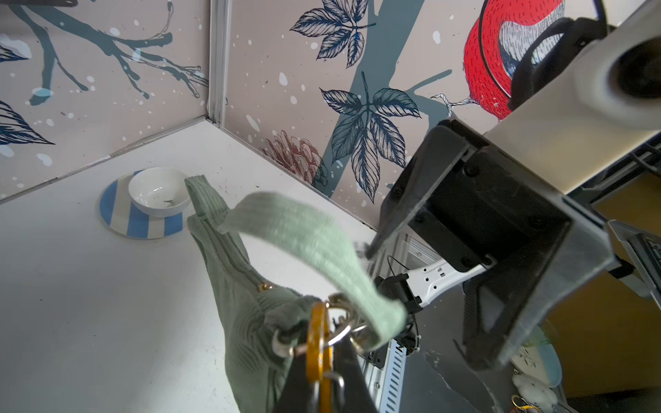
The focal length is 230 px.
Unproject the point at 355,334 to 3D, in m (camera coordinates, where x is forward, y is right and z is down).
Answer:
(0.095, 0.012, 0.051)

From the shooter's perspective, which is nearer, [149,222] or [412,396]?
[412,396]

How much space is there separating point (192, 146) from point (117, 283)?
0.417 meters

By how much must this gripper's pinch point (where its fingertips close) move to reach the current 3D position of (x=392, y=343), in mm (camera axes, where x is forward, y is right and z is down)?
(442, 153, 257)

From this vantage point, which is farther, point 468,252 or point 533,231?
point 468,252

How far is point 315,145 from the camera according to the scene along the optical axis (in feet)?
2.543

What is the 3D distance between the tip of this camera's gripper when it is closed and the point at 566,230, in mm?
120

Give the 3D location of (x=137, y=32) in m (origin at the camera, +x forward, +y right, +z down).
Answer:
(0.557, -0.454, -0.381)

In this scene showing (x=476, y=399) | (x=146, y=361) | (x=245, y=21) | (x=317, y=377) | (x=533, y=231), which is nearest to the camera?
(x=317, y=377)

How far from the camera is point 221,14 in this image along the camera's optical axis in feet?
2.161

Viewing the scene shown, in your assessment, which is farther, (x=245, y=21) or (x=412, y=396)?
(x=245, y=21)

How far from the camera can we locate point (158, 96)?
0.686 metres

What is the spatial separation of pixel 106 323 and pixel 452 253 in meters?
0.533

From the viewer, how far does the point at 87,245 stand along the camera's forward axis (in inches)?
17.74

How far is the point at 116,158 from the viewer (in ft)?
1.955

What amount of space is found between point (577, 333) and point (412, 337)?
0.716 m

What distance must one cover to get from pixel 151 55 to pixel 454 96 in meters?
0.777

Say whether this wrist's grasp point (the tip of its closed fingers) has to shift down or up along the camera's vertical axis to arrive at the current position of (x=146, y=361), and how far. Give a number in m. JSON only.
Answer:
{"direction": "down", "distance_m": 0.193}

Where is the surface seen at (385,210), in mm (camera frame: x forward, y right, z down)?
(144, 37, 5)

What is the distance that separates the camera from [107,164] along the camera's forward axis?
0.574 m

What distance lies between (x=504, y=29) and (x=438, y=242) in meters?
0.532

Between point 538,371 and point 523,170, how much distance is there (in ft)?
2.629

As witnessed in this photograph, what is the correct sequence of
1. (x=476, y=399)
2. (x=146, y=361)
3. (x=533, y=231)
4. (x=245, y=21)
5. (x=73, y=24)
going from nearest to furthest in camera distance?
(x=533, y=231), (x=146, y=361), (x=73, y=24), (x=476, y=399), (x=245, y=21)

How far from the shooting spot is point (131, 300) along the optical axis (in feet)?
1.377

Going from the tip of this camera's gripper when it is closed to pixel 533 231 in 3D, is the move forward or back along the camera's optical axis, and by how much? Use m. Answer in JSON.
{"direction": "forward", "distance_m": 0.029}

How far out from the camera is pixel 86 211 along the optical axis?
488 mm

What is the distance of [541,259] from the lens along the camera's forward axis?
0.348ft
